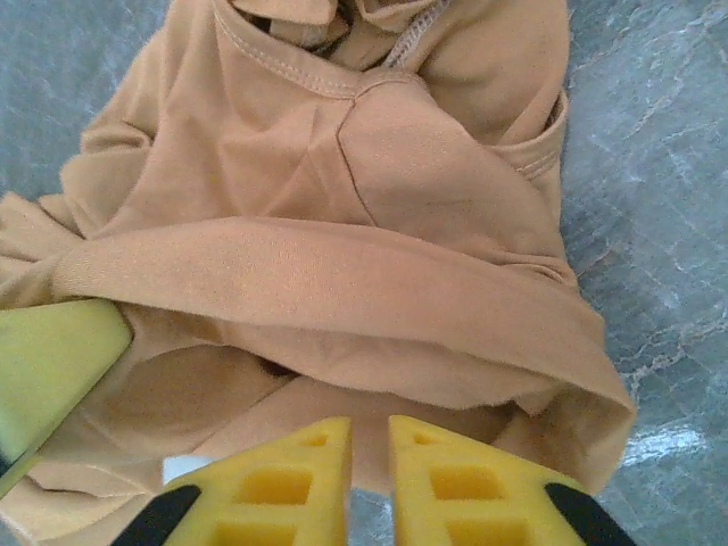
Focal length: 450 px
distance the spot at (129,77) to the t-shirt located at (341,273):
8 in
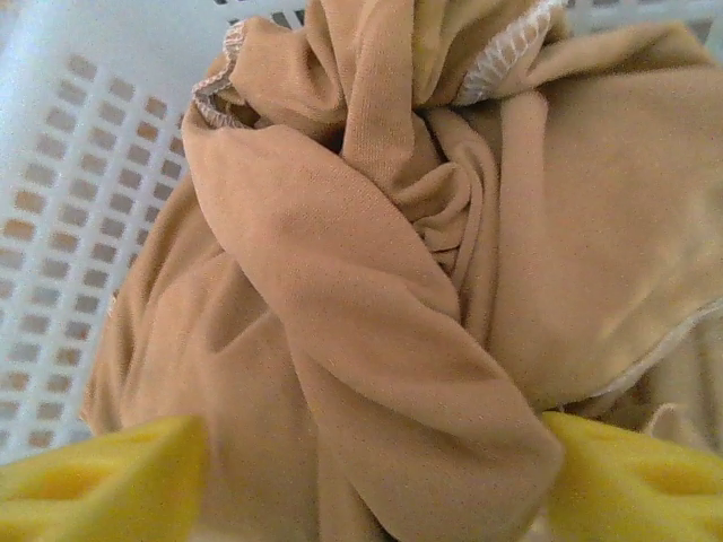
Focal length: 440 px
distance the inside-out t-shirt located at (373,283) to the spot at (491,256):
1 in
